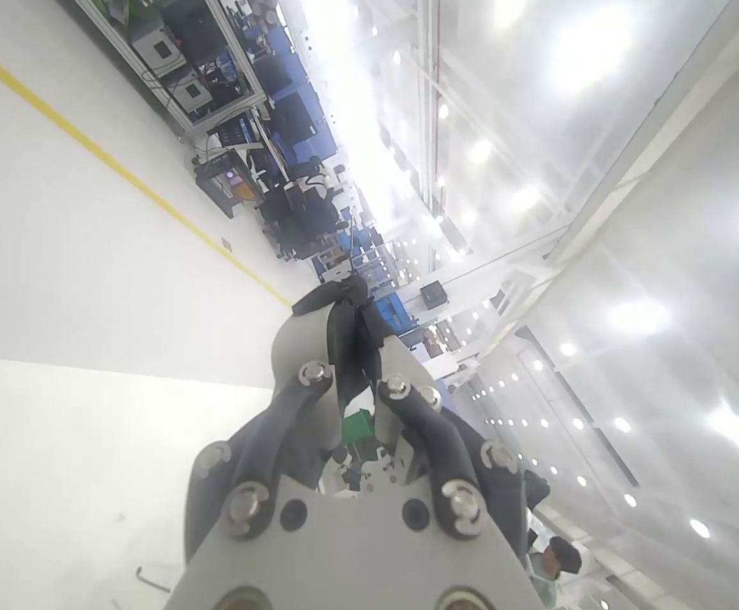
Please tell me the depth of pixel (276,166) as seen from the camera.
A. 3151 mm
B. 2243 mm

A.

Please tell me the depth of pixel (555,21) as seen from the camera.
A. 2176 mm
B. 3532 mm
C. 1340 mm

B.

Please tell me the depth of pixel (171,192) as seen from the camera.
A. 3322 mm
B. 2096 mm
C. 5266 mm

B.

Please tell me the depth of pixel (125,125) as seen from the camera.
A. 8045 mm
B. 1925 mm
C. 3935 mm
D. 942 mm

B.

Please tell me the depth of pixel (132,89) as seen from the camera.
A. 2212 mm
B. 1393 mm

A.

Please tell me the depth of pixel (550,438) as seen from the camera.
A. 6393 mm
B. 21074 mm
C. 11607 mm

A.

